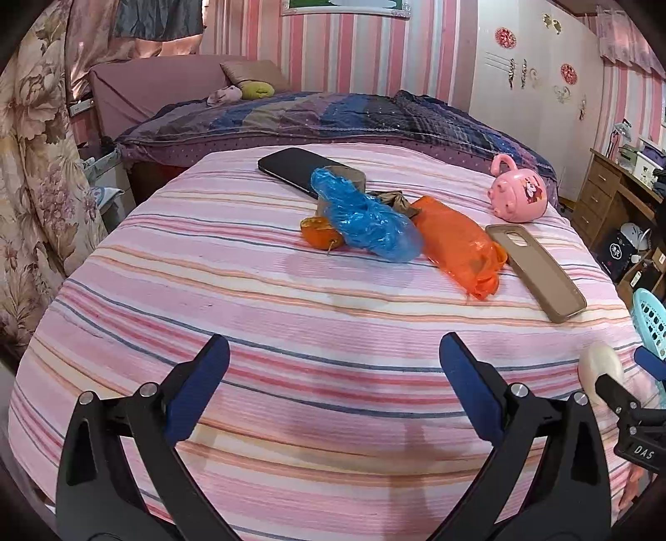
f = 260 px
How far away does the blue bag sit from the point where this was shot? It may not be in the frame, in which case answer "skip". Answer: 18.6 centimetres
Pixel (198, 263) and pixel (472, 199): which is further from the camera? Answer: pixel (472, 199)
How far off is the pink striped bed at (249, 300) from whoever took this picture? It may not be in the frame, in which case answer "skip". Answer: 18.0 centimetres
